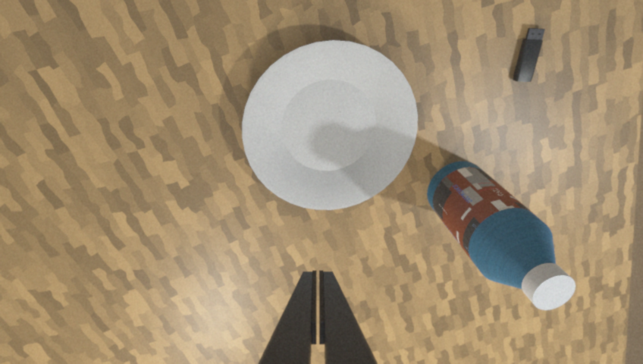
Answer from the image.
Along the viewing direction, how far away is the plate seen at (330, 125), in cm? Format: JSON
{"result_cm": 35}
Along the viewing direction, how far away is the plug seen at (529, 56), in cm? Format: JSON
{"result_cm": 35}
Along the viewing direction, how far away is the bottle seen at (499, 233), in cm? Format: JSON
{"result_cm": 30}
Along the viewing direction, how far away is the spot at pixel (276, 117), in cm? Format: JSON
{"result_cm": 34}
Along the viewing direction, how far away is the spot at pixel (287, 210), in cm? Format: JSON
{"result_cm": 39}
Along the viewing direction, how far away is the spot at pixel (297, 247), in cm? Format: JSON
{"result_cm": 41}
